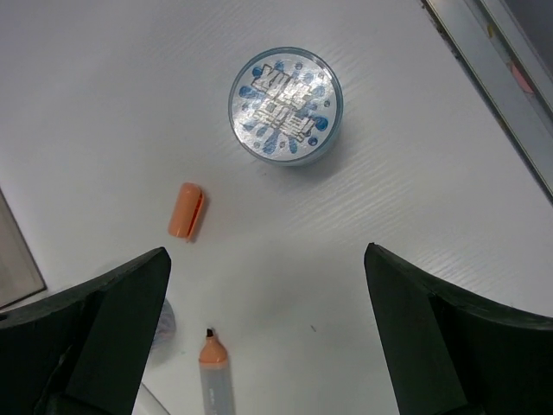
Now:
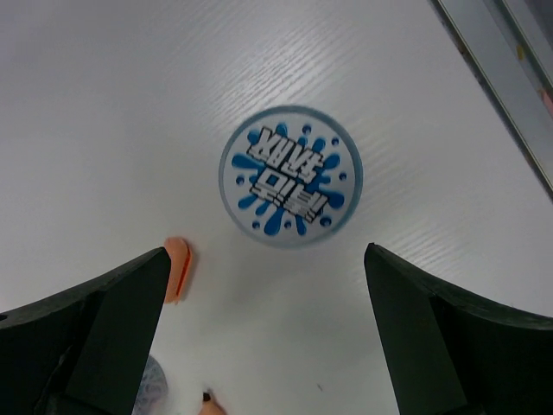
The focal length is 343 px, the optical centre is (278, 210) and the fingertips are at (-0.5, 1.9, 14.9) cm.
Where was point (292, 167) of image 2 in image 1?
[286, 96]
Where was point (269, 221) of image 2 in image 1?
[267, 142]
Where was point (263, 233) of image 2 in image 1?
[262, 151]
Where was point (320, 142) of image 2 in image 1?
[309, 76]
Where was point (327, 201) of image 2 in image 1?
[314, 124]
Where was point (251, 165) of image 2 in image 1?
[254, 95]
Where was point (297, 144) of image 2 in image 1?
[291, 78]
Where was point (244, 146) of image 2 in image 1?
[249, 79]
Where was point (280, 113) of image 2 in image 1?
[278, 53]
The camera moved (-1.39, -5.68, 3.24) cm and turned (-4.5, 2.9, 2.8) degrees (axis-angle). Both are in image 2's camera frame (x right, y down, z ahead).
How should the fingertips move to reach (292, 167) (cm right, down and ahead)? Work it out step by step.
Match in image 1: (286, 96)
Lens distortion: small
With the camera's turn undone = (286, 96) rotated by (4.5, -2.9, -2.8) degrees = (262, 65)
Disparity in y = 65 − 167 = -102 px
Pixels from centre = 65 − 210 = -145 px
Depth = (focal length × move down − pixels from centre × move ahead) ÷ disparity = (343 × (-5.68) − (-145) × 3.24) ÷ (-102) = (-1948.24 − (-469.8)) ÷ (-102) = -1478.44 ÷ (-102) = 14.5 cm
Right of the camera = (x − centre x) × depth ÷ focal length = (292 − 278) × 14.5 ÷ 343 = 0.6 cm
Down from the camera = (y − centre y) × depth ÷ focal length = (167 − 210) × 14.5 ÷ 343 = -1.8 cm
Offset = (right, down, depth) − fingertips = (0.6, -1.8, 14.5) − (-0.5, 1.9, 14.9) = (1.1, -3.7, -0.4) cm
Between the fingers? no
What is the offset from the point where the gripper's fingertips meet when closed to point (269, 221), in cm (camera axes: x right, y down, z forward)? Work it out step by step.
Match in image 1: (267, 142)
Lens distortion: small
With the camera's turn undone = (267, 142) rotated by (4.5, -2.9, -2.8) degrees = (245, 114)
Disparity in y = 114 − 221 = -107 px
Pixels from centre = 114 − 210 = -96 px
Depth = (focal length × move down − pixels from centre × move ahead) ÷ disparity = (343 × (-5.68) − (-96) × 3.24) ÷ (-107) = (-1948.24 − (-311.04)) ÷ (-107) = -1637.2 ÷ (-107) = 15.3 cm
Right of the camera = (x − centre x) × depth ÷ focal length = (269 − 278) × 15.3 ÷ 343 = -0.4 cm
Down from the camera = (y − centre y) × depth ÷ focal length = (221 − 210) × 15.3 ÷ 343 = 0.5 cm
Offset = (right, down, depth) − fingertips = (-0.4, 0.5, 15.3) − (-0.5, 1.9, 14.9) = (0.1, -1.4, 0.4) cm
Between the fingers? maybe
